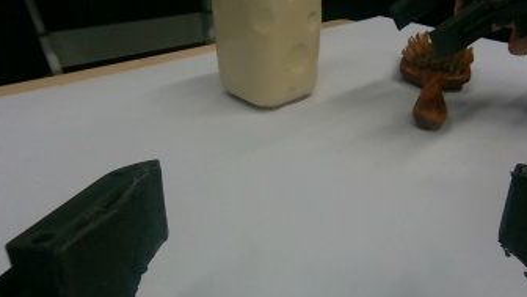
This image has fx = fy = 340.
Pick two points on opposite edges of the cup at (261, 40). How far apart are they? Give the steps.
Actual span ≈ 9.9 cm
Opposite edges: (215, 40), (319, 40)
Span in pixels = 319 - 215 = 104 px
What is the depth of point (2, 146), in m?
0.267
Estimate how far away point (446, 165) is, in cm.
26.6
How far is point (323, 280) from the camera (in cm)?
17.5
